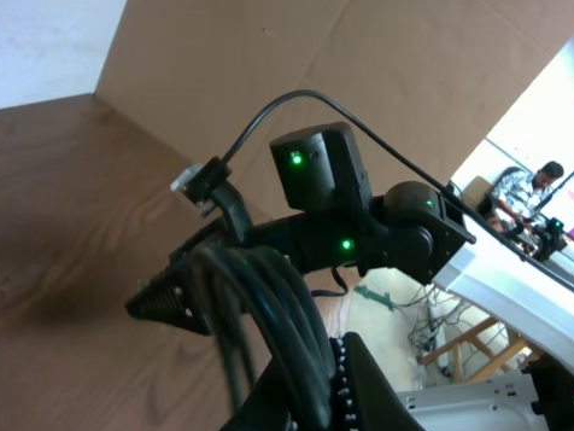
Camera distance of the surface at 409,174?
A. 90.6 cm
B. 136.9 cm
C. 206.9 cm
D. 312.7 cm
A
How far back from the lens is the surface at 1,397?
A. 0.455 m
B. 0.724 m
A
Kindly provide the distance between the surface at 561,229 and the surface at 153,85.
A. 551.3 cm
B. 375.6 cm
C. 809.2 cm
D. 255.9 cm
D
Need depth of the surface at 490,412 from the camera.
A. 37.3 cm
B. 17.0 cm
A
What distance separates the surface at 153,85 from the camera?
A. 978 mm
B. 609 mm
A
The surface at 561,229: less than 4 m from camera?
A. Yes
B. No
A
